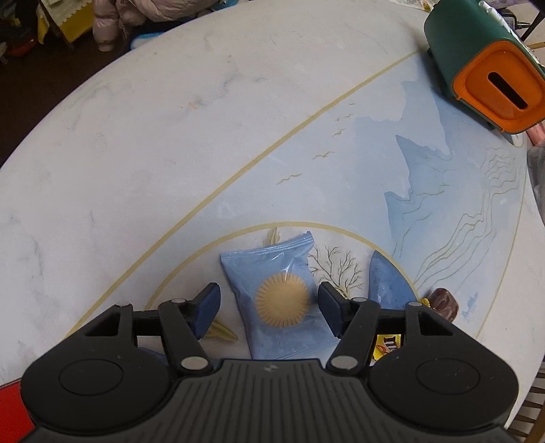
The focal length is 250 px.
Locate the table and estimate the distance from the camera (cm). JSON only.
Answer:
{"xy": [170, 136], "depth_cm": 18.0}

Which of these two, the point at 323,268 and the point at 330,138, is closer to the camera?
the point at 323,268

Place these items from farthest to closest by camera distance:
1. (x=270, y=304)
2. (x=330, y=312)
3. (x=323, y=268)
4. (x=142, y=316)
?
(x=323, y=268) → (x=270, y=304) → (x=330, y=312) → (x=142, y=316)

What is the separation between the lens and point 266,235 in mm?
178

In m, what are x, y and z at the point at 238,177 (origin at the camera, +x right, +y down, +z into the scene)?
(-0.023, -0.037, 0.183)

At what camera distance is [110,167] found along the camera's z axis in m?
0.168

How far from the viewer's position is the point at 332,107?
21.0 cm

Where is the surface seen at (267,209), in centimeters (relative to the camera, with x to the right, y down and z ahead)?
(-0.2, -1.3, 18.2)

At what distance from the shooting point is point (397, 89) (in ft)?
0.767

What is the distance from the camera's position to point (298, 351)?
154 mm

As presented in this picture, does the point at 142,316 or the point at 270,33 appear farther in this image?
the point at 270,33

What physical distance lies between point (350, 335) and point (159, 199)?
0.500 ft

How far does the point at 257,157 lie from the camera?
0.617 ft

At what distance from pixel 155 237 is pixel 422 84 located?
0.346 m

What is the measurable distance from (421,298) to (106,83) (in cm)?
35.4

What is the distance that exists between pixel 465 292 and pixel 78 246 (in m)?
0.354

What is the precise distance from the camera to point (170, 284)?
0.529ft

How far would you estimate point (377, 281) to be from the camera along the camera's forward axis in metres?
0.186

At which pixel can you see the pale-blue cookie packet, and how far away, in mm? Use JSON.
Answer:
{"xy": [279, 300], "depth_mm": 154}
